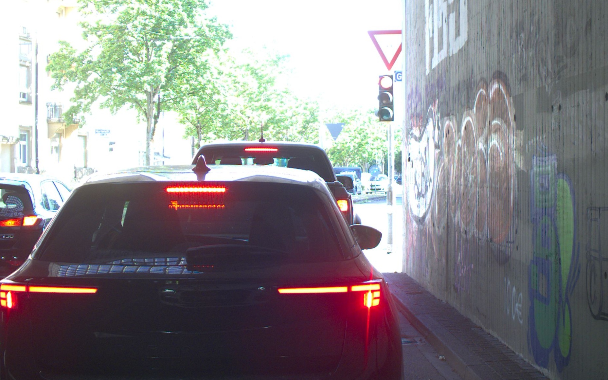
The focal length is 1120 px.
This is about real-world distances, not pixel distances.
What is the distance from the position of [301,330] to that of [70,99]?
61.2 meters

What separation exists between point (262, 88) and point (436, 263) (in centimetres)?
5366

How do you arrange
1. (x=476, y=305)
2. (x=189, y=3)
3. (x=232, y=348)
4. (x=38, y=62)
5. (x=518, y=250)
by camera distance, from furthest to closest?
(x=38, y=62), (x=189, y=3), (x=476, y=305), (x=518, y=250), (x=232, y=348)

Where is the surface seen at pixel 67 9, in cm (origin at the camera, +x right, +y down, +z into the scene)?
(-1305, -992, 6190)

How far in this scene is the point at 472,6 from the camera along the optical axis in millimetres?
10925

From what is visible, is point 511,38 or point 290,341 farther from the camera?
point 511,38

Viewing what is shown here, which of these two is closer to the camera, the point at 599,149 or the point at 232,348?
the point at 232,348

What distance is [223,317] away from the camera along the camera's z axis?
4.28 metres

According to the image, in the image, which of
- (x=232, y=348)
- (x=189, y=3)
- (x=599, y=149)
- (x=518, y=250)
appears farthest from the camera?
(x=189, y=3)

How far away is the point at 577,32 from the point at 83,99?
2079 inches

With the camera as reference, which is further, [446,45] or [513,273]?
[446,45]

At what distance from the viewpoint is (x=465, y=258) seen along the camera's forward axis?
1142 cm

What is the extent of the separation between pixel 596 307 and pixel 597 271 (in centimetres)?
22

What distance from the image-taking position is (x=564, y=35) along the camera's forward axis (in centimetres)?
740

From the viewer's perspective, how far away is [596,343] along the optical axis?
6650 millimetres

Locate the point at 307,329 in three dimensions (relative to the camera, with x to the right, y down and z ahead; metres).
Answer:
(0.01, 0.53, 4.30)

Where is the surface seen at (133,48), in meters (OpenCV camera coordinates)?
(-8.28, -6.78, 54.24)

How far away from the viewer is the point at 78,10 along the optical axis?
6411 cm

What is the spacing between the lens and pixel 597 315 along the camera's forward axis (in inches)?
261

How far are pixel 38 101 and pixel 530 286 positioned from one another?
53829 millimetres

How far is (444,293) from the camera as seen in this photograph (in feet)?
41.4

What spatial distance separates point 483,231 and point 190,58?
47870 mm

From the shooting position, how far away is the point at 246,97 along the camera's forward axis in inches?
2570
